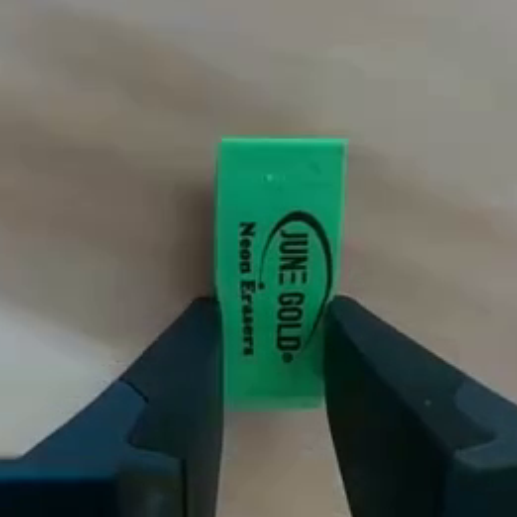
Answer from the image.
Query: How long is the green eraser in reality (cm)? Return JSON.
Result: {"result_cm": 4.4}
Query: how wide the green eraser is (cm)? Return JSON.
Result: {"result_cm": 1.9}
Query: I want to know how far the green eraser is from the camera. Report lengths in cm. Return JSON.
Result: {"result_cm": 9.7}
